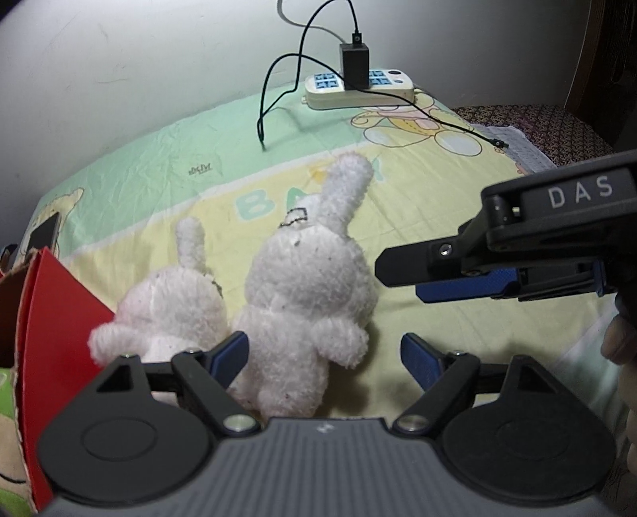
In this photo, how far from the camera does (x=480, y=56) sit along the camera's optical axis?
54.6 cm

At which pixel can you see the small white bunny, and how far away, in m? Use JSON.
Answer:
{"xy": [175, 302], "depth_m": 0.148}

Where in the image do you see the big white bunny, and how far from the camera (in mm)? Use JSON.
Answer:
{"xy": [306, 295], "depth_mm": 154}

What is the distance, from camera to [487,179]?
29.8cm

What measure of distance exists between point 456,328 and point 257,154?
294 mm

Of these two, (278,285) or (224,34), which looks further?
(224,34)

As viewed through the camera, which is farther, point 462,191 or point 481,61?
point 481,61

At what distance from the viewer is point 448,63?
0.55m

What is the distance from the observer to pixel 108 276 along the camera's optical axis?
0.799ft

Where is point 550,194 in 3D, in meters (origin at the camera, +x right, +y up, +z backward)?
(0.060, 0.019, -0.061)

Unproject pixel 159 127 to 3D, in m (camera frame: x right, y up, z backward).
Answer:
(-0.306, 0.247, -0.429)

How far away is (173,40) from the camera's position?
0.32 metres

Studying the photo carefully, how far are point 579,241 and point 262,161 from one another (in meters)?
0.33

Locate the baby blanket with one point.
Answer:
(457, 223)

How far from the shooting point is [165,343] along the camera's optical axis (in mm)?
133

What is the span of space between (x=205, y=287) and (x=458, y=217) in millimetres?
229

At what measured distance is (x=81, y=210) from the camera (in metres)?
0.32

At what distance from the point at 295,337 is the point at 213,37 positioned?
0.49 m

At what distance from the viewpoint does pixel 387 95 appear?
1.140 ft

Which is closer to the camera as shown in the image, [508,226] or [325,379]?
[508,226]
